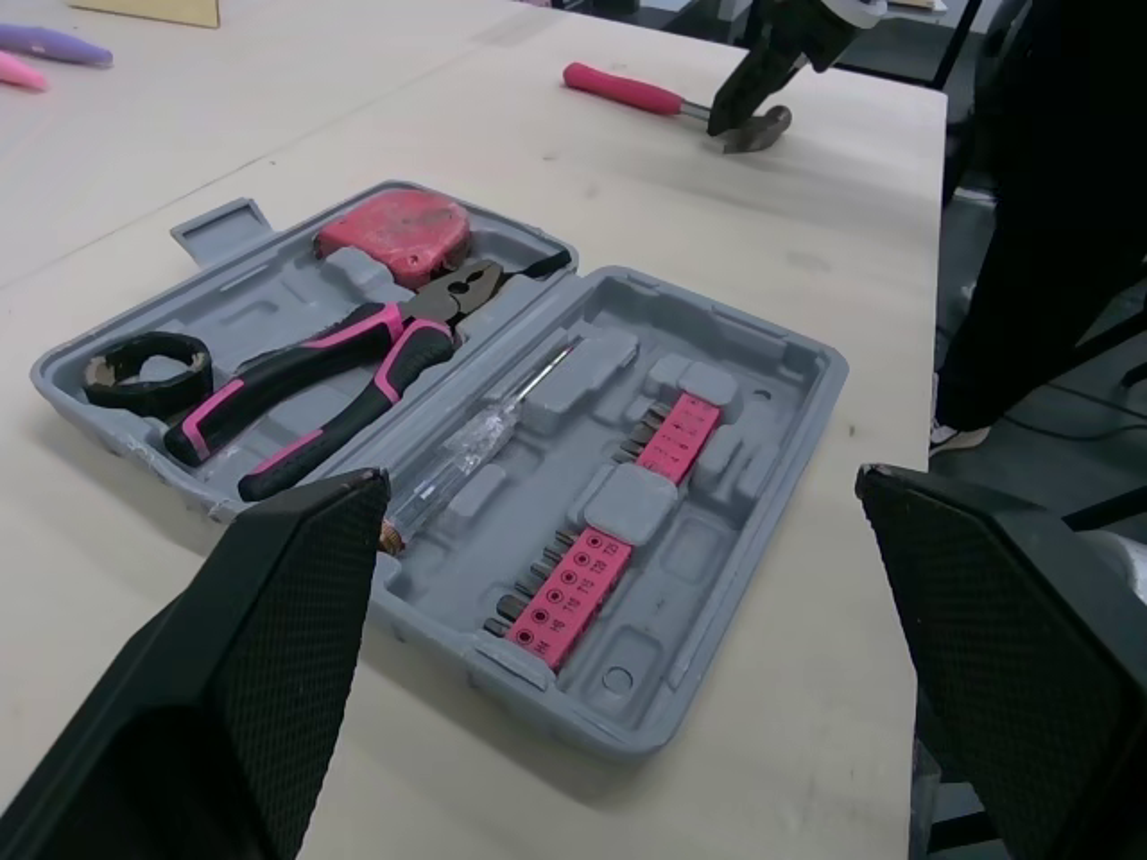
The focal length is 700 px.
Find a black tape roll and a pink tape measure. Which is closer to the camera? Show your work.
Black tape roll: at (144, 362), depth ~ 25.8 cm
Pink tape measure: at (393, 232), depth ~ 32.7 cm
Depths: 25.8 < 32.7
Closer to the camera: black tape roll
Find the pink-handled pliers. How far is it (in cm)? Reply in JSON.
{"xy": [409, 359], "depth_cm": 26.5}
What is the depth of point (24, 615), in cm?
19.1
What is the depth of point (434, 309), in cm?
29.3
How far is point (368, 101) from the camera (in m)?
0.495
